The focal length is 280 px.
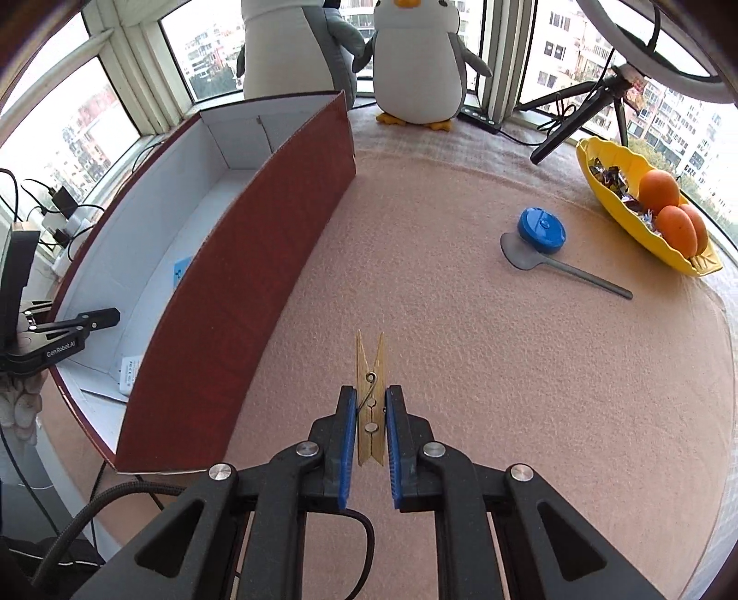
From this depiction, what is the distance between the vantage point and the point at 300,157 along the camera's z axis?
17.3 centimetres

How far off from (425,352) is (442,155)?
242mm

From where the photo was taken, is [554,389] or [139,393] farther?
[554,389]

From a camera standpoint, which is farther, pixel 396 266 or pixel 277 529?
pixel 396 266

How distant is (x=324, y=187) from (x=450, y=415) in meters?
0.20

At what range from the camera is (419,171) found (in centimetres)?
27.8

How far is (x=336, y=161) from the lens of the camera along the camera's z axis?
226mm

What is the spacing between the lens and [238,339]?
17.1cm

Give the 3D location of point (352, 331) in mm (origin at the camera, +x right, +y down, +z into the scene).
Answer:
(-13, 8, 210)

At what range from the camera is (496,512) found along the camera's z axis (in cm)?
6.2

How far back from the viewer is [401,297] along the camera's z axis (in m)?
0.22

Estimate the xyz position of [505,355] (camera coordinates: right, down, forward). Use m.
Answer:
(0.101, 0.026, 0.194)

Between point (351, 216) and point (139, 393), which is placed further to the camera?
point (351, 216)

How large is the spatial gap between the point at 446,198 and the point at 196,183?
11.51 inches

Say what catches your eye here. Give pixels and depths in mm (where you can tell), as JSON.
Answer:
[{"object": "grey spoon", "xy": [563, 268], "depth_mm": 213}, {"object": "wooden clothespin", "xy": [370, 397], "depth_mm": 114}, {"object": "blue lid", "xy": [542, 231], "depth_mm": 221}, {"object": "yellow fruit dish", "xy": [641, 217]}]

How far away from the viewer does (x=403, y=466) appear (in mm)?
73

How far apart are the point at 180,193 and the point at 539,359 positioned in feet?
1.31

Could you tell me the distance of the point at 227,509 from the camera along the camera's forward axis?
0.175ft
